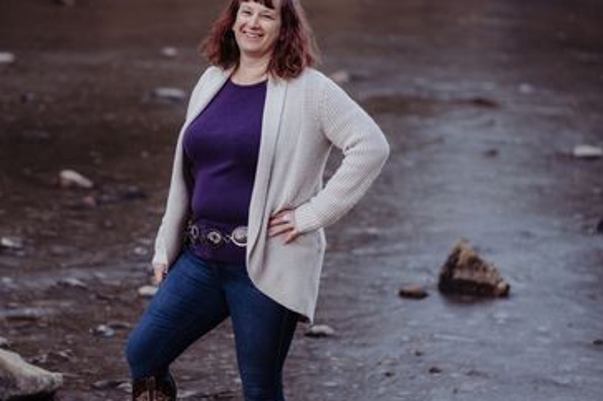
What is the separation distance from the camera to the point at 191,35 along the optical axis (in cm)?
1519

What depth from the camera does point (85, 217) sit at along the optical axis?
8.98m

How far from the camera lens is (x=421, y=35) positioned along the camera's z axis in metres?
16.1

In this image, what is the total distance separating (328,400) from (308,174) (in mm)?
1923

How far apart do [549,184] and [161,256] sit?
18.3 feet

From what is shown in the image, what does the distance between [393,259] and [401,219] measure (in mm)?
824

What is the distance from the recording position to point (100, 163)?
10.2 m

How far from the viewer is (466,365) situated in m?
7.03

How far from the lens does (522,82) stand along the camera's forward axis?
1381 centimetres

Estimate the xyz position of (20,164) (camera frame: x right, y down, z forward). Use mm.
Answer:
(-1704, -217, 10014)

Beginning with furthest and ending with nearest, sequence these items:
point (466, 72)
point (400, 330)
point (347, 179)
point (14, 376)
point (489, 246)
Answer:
point (466, 72) → point (489, 246) → point (400, 330) → point (14, 376) → point (347, 179)

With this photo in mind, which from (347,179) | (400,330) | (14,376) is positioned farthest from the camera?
(400,330)

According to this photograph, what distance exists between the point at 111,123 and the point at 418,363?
4.84 meters

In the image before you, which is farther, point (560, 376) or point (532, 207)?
point (532, 207)

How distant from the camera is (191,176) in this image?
16.5ft

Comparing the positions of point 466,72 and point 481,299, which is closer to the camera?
point 481,299

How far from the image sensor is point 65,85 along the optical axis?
12555mm

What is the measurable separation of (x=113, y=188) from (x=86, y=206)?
438 millimetres

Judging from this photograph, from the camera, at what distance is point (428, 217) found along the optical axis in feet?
30.8

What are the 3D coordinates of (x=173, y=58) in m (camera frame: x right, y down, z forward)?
(-1.08, -1.20, 13.99)

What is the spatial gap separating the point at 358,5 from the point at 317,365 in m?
11.3

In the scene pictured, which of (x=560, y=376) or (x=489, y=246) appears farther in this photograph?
(x=489, y=246)

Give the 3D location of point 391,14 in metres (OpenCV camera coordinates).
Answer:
(0.94, -1.95, 17.47)
